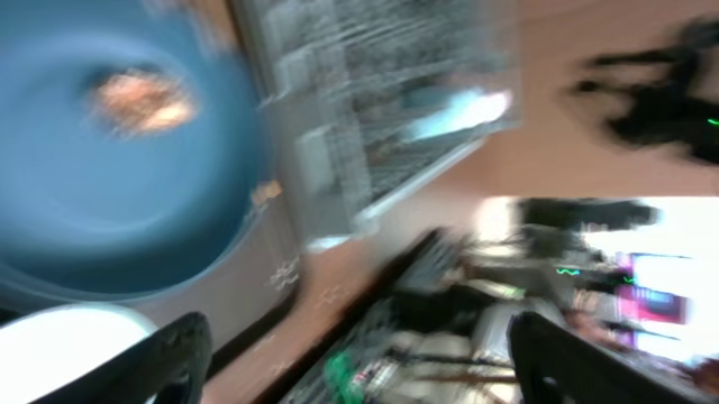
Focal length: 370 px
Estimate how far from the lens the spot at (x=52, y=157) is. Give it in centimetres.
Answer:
about 23.6 centimetres
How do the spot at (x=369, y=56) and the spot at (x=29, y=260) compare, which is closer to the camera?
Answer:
the spot at (x=29, y=260)
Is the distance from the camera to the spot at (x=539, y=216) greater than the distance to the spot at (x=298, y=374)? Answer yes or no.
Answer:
yes
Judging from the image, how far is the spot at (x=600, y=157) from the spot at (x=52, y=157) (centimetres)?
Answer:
about 91.3 centimetres
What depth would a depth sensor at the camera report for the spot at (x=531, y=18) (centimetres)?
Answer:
about 75.4 centimetres
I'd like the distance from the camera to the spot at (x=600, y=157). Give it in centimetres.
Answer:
about 79.0 centimetres
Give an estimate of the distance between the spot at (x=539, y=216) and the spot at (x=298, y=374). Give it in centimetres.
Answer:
about 338.3 centimetres
